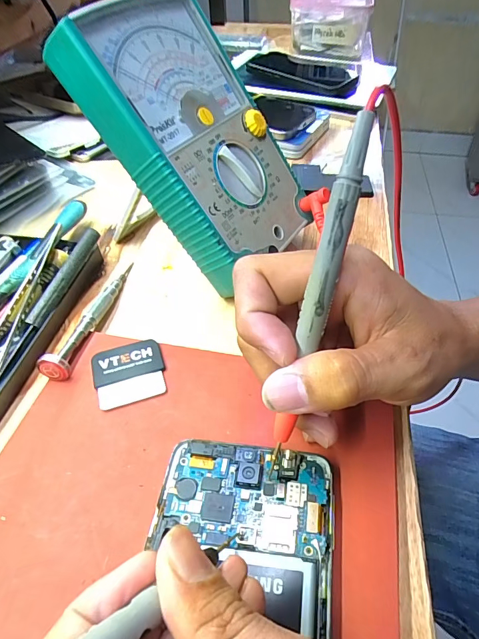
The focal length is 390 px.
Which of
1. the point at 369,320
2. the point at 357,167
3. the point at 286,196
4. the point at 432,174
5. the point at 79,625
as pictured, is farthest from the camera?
the point at 432,174

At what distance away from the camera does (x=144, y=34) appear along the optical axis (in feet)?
0.782

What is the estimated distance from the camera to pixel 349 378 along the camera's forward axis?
138 millimetres

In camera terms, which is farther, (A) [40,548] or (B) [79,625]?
(A) [40,548]

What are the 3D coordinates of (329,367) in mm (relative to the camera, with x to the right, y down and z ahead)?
(33, 18, 141)

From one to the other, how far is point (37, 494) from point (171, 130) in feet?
0.680

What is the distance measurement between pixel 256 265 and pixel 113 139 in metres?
0.138

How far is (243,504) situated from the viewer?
170mm

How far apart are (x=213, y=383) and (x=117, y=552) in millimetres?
94

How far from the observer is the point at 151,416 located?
0.691 feet

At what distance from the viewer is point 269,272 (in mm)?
154

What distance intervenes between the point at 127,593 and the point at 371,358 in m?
0.110

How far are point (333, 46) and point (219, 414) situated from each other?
0.702 meters

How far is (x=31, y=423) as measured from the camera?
0.211 metres

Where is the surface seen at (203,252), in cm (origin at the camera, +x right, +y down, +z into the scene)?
(-2.2, -4.1, 25.2)

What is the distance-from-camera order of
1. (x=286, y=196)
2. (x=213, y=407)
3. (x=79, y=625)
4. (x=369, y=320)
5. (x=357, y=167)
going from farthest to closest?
(x=286, y=196), (x=213, y=407), (x=369, y=320), (x=357, y=167), (x=79, y=625)

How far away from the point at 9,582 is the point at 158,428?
0.086 metres

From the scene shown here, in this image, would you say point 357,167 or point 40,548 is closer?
point 357,167

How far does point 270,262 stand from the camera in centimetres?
15.6

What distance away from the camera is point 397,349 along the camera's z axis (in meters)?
0.151

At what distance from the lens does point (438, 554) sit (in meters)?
0.319

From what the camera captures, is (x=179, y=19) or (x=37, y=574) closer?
(x=37, y=574)

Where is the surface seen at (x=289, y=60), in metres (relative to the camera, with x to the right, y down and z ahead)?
(0.077, -0.389, 0.617)
